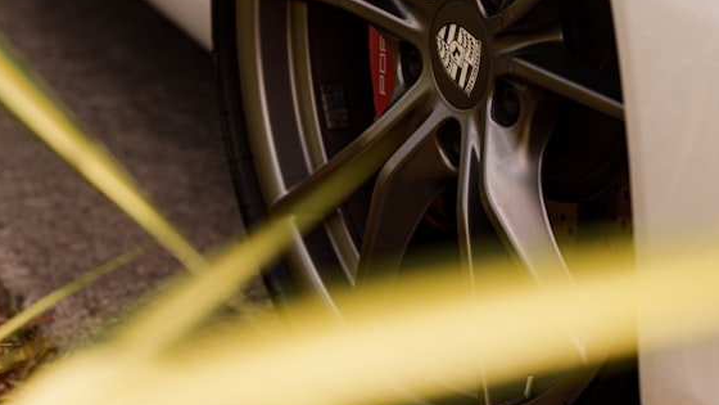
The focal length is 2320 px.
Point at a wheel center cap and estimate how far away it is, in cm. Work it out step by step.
Location: (460, 54)
Endpoints: (456, 0), (465, 107)
Span in the image = √((465 − 456)² + (107 − 0)²) = 107 px
Real span ≈ 7.5 cm
Distance from the camera = focal length × real span ÷ span in the image = 2320 × 7.5 ÷ 107 = 162.6 cm
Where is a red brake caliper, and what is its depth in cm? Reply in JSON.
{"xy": [379, 46], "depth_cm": 185.6}
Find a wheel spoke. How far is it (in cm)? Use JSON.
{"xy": [473, 225], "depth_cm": 161.5}
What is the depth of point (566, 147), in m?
1.616
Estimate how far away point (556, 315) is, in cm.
154.0
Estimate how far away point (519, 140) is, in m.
1.592
